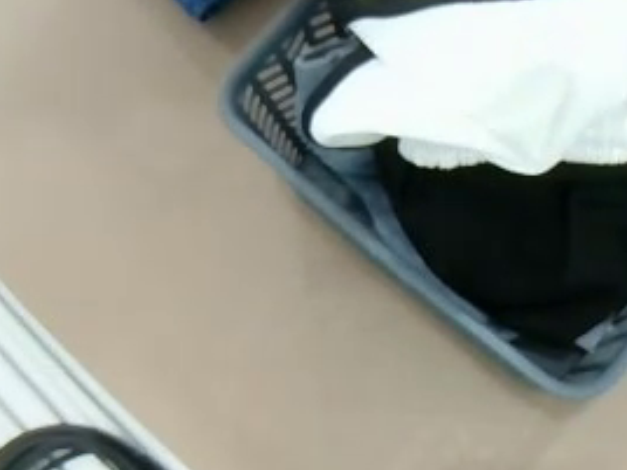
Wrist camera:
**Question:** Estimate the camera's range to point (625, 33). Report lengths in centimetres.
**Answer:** Approximately 29.4 centimetres.

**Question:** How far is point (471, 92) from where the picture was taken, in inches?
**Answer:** It's roughly 12.3 inches from the lens.

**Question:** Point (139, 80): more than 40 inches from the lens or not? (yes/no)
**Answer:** No.

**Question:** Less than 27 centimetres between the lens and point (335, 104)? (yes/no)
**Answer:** No.

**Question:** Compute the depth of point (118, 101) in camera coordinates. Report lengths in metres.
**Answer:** It's roughly 0.539 metres from the lens.

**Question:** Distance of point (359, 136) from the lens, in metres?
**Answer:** Maybe 0.343 metres.

